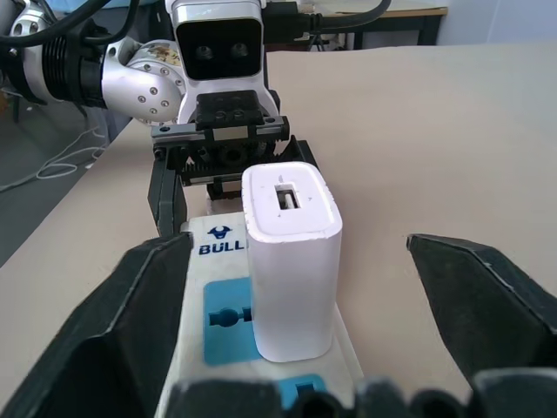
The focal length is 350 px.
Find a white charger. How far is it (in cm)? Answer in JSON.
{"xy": [291, 211], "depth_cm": 9.8}
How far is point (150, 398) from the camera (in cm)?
6.7
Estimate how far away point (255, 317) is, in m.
0.10
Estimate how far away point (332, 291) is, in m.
0.10
